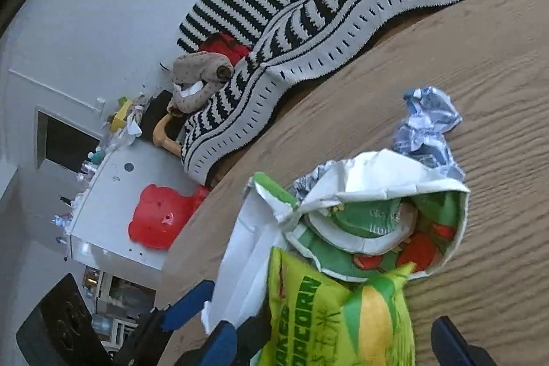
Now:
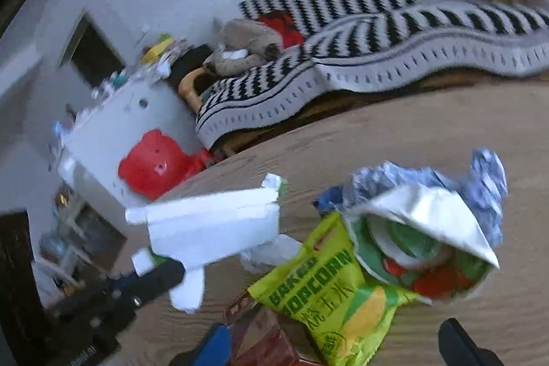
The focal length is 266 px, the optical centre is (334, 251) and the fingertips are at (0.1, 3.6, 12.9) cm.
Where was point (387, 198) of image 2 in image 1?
[317, 188]
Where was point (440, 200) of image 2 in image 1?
[371, 163]
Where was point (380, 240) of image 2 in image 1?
[335, 239]
